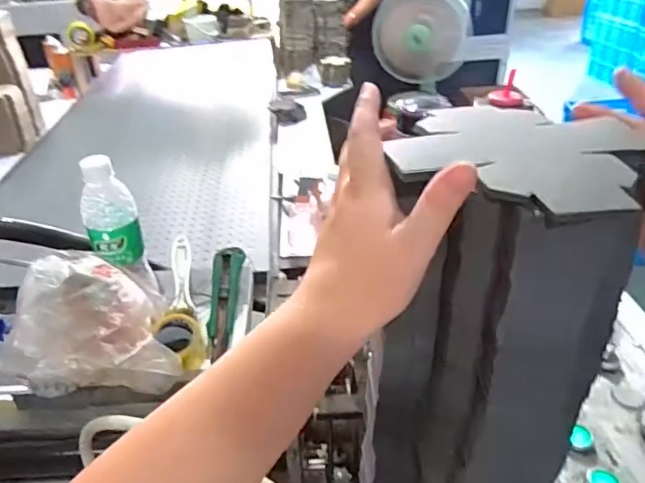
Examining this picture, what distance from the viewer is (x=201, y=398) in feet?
0.899

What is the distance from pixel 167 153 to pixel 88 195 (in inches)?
39.44

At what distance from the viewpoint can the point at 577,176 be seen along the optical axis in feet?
0.946

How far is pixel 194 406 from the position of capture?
27.3cm

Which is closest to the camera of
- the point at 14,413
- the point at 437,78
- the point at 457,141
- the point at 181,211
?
the point at 457,141

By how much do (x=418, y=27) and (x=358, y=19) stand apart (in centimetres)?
27.7

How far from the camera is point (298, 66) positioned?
206.9cm

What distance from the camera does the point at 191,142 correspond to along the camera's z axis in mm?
1584

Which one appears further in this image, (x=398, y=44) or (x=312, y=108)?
(x=398, y=44)

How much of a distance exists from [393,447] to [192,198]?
41.56 inches

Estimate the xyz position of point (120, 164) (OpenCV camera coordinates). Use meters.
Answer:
(-0.565, -0.217, 1.481)

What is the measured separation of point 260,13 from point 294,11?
26.0cm

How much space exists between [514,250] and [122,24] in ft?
6.344

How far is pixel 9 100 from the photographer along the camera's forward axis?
1.486 m

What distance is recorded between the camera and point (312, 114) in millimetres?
1799

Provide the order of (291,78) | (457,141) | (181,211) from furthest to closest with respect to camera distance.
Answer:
(291,78) > (181,211) > (457,141)

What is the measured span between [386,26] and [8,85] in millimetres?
1396

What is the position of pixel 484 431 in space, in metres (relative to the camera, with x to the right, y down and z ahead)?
(0.102, 0.120, 0.349)

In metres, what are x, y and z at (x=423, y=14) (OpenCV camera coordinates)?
(0.386, -0.872, 2.104)

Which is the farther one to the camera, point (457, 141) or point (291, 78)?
point (291, 78)

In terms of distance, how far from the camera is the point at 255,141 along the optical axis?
1599mm

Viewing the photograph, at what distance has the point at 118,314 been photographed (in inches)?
20.74
